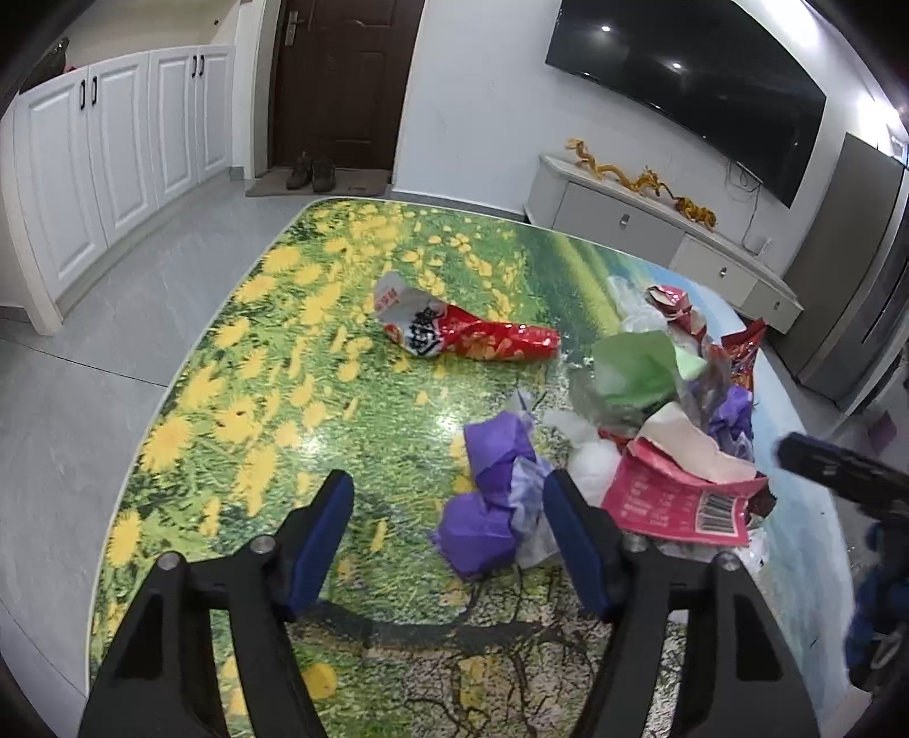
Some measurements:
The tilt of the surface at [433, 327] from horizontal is 28°.
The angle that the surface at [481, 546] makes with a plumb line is 39°.
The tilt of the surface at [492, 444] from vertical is 52°.
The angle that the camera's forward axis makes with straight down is 44°.
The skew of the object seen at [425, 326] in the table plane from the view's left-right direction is 4°.
